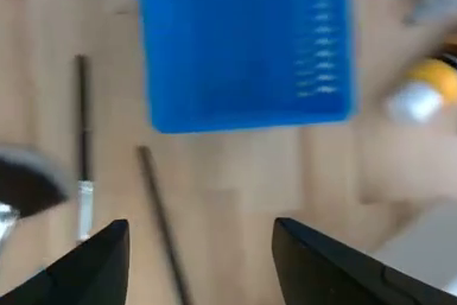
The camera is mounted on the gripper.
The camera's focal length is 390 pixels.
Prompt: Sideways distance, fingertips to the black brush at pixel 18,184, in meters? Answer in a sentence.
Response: The arm's lateral step to align the jaws with the black brush at pixel 18,184 is 0.114 m to the left.

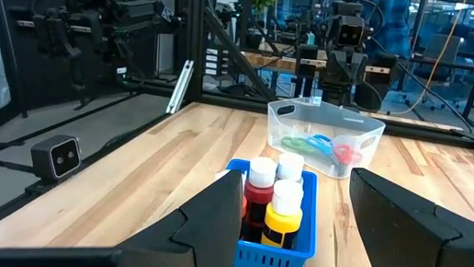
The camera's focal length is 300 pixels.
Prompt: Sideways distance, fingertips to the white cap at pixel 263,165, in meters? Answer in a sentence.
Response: The arm's lateral step to align the jaws with the white cap at pixel 263,165 is 0.023 m to the left.

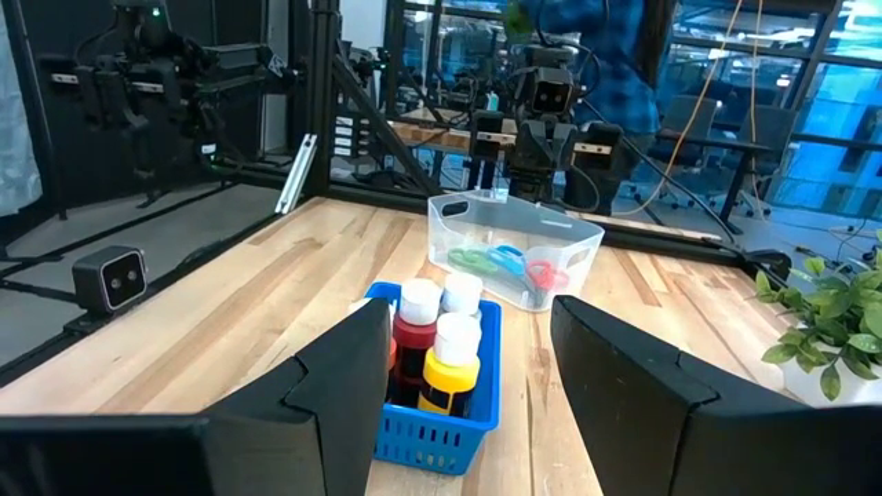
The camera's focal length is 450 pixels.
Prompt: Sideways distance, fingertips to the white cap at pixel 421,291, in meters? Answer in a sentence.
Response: The arm's lateral step to align the jaws with the white cap at pixel 421,291 is 0.023 m to the left.

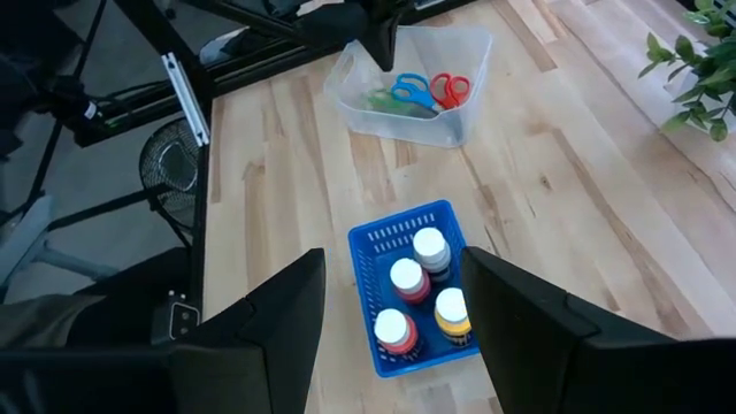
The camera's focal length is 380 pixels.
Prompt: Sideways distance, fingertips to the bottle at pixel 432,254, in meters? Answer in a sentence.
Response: The arm's lateral step to align the jaws with the bottle at pixel 432,254 is 0.047 m to the right.

